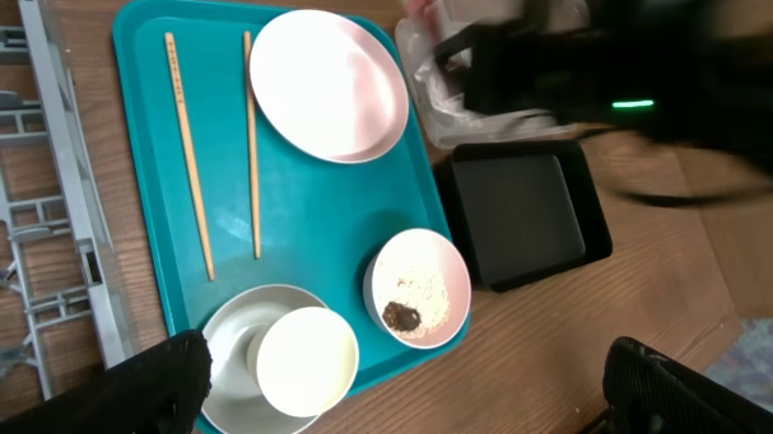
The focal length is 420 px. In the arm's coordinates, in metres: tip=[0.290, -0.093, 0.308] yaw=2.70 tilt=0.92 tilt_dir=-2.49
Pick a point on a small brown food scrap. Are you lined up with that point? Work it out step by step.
Small brown food scrap: at (400, 317)
Going straight down, the gripper lands at: (215, 344)
Offset right in the image ≈ 0.170 m
Offset up in the image ≈ 0.029 m
Image right, in the arm's axes = (cos(yaw), sin(yaw)) = (cos(2.70), sin(2.70)) = (-0.904, 0.427)
Image up, in the arm's axes = (-sin(yaw), cos(yaw)) = (-0.427, -0.904)
Move = offset right × image right + offset up × image up = 0.170 × (-0.904, 0.427) + 0.029 × (-0.427, -0.904) = (-0.166, 0.046) m
Goal = tip + move = (0.290, -0.093) + (-0.166, 0.046) = (0.124, -0.047) m
Length of the move = √((-0.166)² + 0.046²) = 0.172 m
Lined up (within 0.02 m)? 0.172 ≥ 0.02, so no
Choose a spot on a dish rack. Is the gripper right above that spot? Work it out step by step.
Dish rack: at (94, 299)
Going straight down, the gripper lands at: (215, 344)
Offset right in the image ≈ -0.082 m
Offset up in the image ≈ 0.024 m
Image right, in the arm's axes = (cos(yaw), sin(yaw)) = (cos(2.70), sin(2.70)) = (-0.904, 0.427)
Image up, in the arm's axes = (-sin(yaw), cos(yaw)) = (-0.427, -0.904)
Move = offset right × image right + offset up × image up = -0.082 × (-0.904, 0.427) + 0.024 × (-0.427, -0.904) = (0.064, -0.057) m
Goal = tip + move = (0.290, -0.093) + (0.064, -0.057) = (0.354, -0.150) m
Length of the move = √(0.064² + (-0.057)²) = 0.086 m
Lined up (within 0.02 m)? 0.086 ≥ 0.02, so no
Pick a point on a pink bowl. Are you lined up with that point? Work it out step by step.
Pink bowl: at (417, 245)
Going straight down, the gripper lands at: (215, 344)
Offset right in the image ≈ 0.185 m
Offset up in the image ≈ 0.106 m
Image right, in the arm's axes = (cos(yaw), sin(yaw)) = (cos(2.70), sin(2.70)) = (-0.904, 0.427)
Image up, in the arm's axes = (-sin(yaw), cos(yaw)) = (-0.427, -0.904)
Move = offset right × image right + offset up × image up = 0.185 × (-0.904, 0.427) + 0.106 × (-0.427, -0.904) = (-0.213, -0.017) m
Goal = tip + move = (0.290, -0.093) + (-0.213, -0.017) = (0.077, -0.110) m
Length of the move = √((-0.213)² + (-0.017)²) = 0.214 m
Lined up (within 0.02 m)? 0.214 ≥ 0.02, so no
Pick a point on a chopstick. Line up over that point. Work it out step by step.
Chopstick: at (168, 35)
Going straight down, the gripper lands at: (215, 344)
Offset right in the image ≈ -0.085 m
Offset up in the image ≈ 0.283 m
Image right, in the arm's axes = (cos(yaw), sin(yaw)) = (cos(2.70), sin(2.70)) = (-0.904, 0.427)
Image up, in the arm's axes = (-sin(yaw), cos(yaw)) = (-0.427, -0.904)
Move = offset right × image right + offset up × image up = -0.085 × (-0.904, 0.427) + 0.283 × (-0.427, -0.904) = (-0.044, -0.292) m
Goal = tip + move = (0.290, -0.093) + (-0.044, -0.292) = (0.246, -0.385) m
Length of the move = √((-0.044)² + (-0.292)²) = 0.295 m
Lined up before the move (within 0.02 m)? 0.295 ≥ 0.02, so no
